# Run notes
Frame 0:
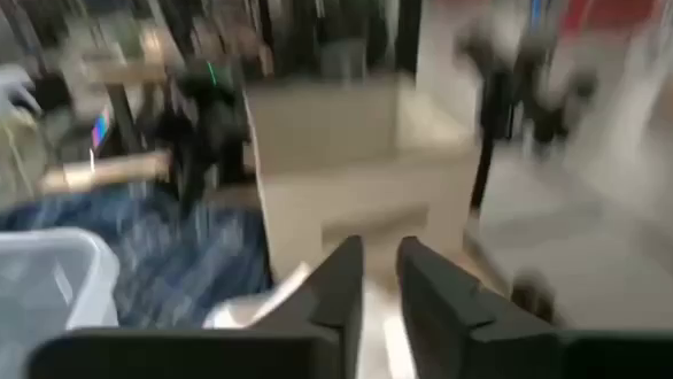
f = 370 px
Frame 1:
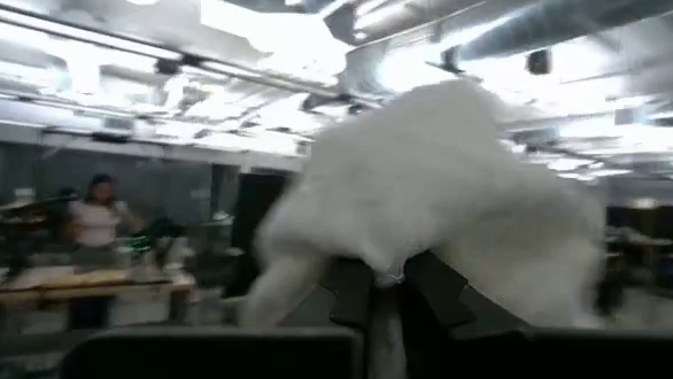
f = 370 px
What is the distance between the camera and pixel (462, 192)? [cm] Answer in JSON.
{"answer_cm": 10.0}
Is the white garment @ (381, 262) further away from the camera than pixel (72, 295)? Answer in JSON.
{"answer": false}
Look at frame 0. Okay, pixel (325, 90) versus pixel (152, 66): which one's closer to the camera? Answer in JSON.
{"answer": "pixel (325, 90)"}
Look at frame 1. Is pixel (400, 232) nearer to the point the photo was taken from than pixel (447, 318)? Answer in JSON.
{"answer": false}
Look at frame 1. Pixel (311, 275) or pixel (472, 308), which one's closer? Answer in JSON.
{"answer": "pixel (472, 308)"}
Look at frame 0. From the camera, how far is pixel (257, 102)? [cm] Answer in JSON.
{"answer_cm": 64.0}
